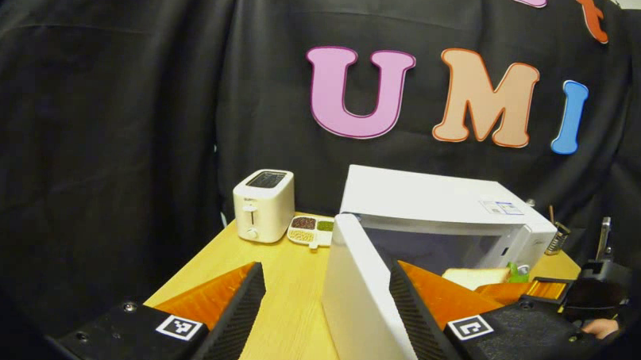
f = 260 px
In camera coordinates, pixel <225, 13> has a depth of 0.61 m.
Taking depth into account, pixel <225, 13> and pixel <445, 64> are 0.71 m apart.
From the camera's viewpoint, the farther of pixel <487, 267> and pixel <208, 102> is pixel <208, 102>.
The z-distance from the camera to pixel <469, 184> is 0.50 m.
The depth of pixel <210, 52> is 0.63 m.
